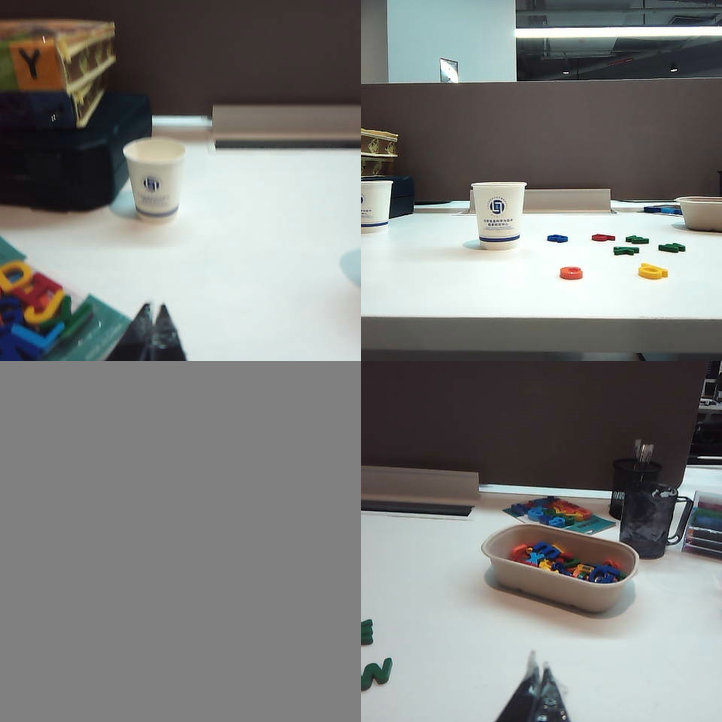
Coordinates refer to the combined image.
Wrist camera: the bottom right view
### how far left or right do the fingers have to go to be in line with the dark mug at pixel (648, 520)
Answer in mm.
111 mm to the right.

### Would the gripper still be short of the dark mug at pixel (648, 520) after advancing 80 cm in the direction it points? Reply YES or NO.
NO.

